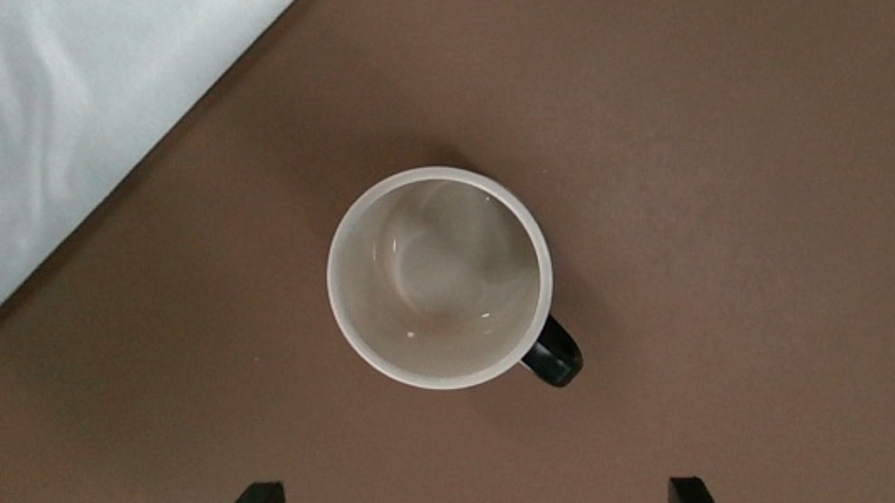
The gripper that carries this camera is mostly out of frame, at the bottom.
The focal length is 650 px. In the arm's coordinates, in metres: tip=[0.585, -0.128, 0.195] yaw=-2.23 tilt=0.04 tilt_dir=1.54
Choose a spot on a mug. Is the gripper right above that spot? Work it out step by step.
Mug: pixel (438, 257)
Where the gripper would land: (501, 359)
Gap right in the picture ≈ -0.039 m
Gap up in the picture ≈ 0.031 m
Picture right, in the arm's axes = (cos(yaw), sin(yaw)) = (cos(-2.23), sin(-2.23)) = (-0.612, -0.790)
Picture up, in the arm's axes = (-sin(yaw), cos(yaw)) = (0.790, -0.612)
Move = gap right × picture right + gap up × picture up = -0.039 × (-0.612, -0.790) + 0.031 × (0.790, -0.612) = (0.048, 0.012) m
Goal = tip + move = (0.585, -0.128) + (0.048, 0.012) = (0.633, -0.116) m
Length of the move = √(0.048² + 0.012²) = 0.049 m
Lined up (within 0.02 m)? 0.049 ≥ 0.02, so no
